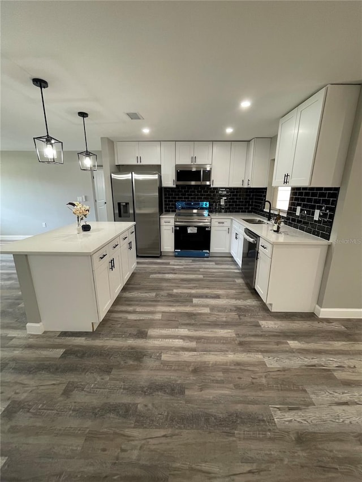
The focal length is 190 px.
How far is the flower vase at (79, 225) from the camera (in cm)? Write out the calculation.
Edges: (78, 215), (78, 233)
Physical size: about 25.1 cm
Size in pixels = 233 - 215 = 18 px
Depth = focal length * physical size / size in pixels = 190 * 25.1 / 18 = 264.9 cm
